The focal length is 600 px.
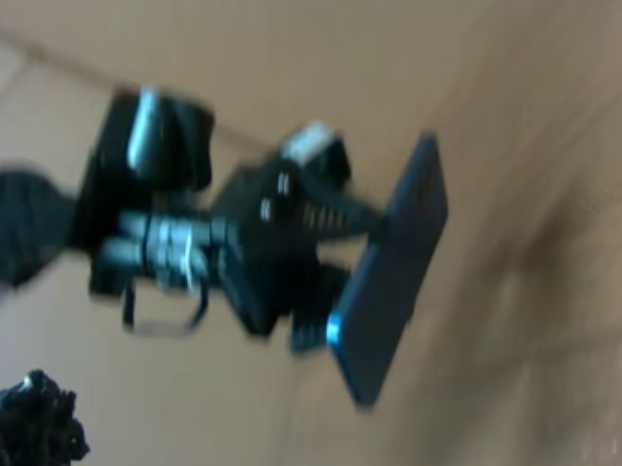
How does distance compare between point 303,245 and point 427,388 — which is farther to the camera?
point 427,388

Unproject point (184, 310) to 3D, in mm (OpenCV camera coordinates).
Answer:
(-198, 123, 1003)

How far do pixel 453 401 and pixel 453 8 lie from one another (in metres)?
0.482

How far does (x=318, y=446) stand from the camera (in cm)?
73.9

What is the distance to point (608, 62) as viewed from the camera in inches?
15.10

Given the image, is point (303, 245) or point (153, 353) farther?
point (153, 353)

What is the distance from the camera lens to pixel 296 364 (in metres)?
1.006

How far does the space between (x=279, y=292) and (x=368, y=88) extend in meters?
0.575

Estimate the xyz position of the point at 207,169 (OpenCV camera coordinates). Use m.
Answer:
(-0.069, -0.043, 0.416)

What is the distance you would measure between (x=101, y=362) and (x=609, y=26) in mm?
847

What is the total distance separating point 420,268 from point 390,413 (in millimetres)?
229

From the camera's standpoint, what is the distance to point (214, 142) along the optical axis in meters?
1.151

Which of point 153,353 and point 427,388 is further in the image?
point 153,353

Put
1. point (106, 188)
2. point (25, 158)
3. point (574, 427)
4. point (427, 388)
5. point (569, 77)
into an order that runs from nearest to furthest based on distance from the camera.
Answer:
1. point (574, 427)
2. point (106, 188)
3. point (569, 77)
4. point (427, 388)
5. point (25, 158)

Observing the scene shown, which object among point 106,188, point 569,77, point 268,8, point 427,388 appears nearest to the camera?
point 106,188

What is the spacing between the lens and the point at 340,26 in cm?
79.8

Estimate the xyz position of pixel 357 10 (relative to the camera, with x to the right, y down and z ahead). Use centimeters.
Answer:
(6.1, -28.9, 76.1)

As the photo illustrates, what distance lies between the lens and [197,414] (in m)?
0.964

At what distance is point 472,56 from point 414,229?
1.268ft

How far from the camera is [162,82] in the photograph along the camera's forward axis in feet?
3.477

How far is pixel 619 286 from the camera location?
306 millimetres

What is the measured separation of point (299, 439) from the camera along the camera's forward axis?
83.9 centimetres

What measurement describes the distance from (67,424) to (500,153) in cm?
46.5
